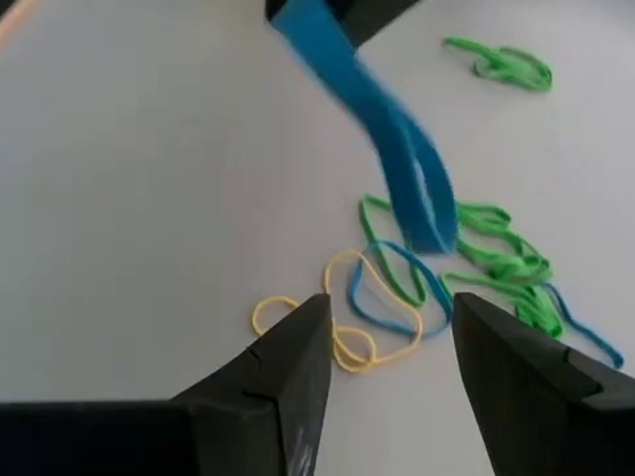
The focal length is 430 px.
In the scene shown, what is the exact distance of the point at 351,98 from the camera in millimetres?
66

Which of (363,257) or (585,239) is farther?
(585,239)

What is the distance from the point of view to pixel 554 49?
414mm

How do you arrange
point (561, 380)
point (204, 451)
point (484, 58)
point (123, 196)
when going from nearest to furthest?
point (204, 451) → point (561, 380) → point (123, 196) → point (484, 58)

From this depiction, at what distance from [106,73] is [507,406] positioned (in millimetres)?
327

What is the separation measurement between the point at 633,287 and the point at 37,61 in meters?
0.438

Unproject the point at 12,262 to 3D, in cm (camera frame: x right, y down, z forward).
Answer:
(-15.6, 1.3, 23.5)

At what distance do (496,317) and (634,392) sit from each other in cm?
3.1

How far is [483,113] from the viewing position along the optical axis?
1.149ft

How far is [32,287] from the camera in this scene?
0.230 m

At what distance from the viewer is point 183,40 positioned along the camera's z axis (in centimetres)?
33.6

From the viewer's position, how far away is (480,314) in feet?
0.292

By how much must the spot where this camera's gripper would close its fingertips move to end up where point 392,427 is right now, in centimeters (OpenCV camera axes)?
(1.9, 7.9, 11.2)

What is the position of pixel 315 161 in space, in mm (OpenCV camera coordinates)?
(-1, -52, 297)

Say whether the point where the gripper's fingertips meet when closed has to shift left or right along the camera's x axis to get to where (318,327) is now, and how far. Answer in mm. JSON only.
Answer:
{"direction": "left", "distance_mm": 20}

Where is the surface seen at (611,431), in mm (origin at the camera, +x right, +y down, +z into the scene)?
(35, 23, 48)

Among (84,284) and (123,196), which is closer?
(84,284)

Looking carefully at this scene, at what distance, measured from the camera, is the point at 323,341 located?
0.085 m

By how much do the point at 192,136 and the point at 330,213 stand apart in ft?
0.342

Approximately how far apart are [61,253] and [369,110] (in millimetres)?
227

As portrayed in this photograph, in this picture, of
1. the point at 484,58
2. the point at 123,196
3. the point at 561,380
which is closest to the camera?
the point at 561,380

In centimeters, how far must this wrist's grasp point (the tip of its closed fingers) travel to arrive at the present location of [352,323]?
14.0

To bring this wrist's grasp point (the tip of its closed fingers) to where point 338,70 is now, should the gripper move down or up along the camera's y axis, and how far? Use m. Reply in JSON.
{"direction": "up", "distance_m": 0.044}

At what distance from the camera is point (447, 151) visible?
1.057ft

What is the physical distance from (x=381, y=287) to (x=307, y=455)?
0.186m

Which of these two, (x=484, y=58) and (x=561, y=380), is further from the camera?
(x=484, y=58)

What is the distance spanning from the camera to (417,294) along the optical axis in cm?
26.0
